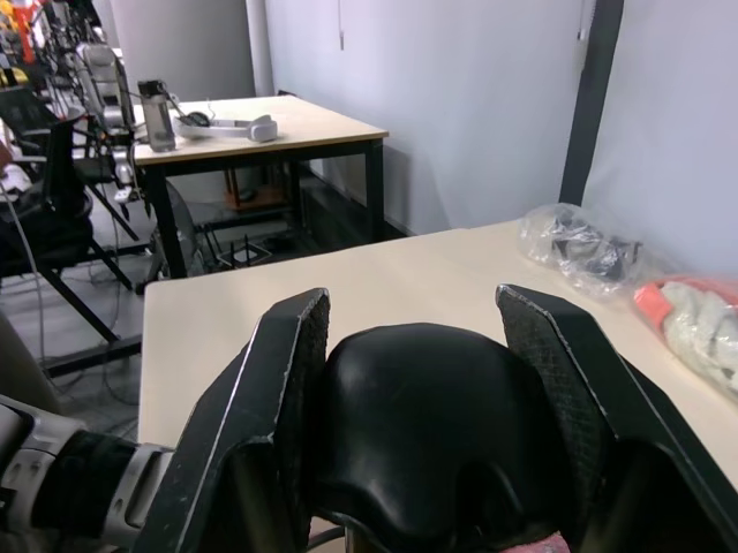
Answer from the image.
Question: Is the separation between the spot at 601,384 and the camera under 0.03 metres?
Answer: Nope

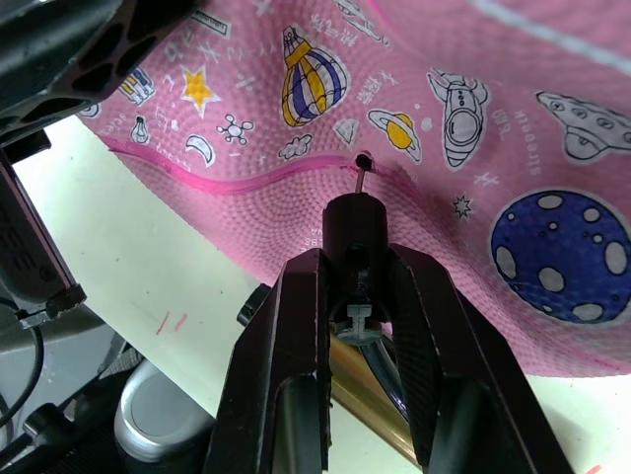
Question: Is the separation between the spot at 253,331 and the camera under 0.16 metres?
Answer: Yep

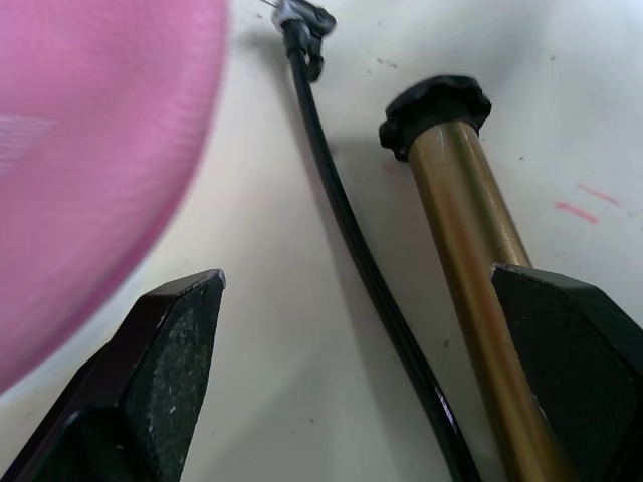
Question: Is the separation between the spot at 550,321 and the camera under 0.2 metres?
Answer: Yep

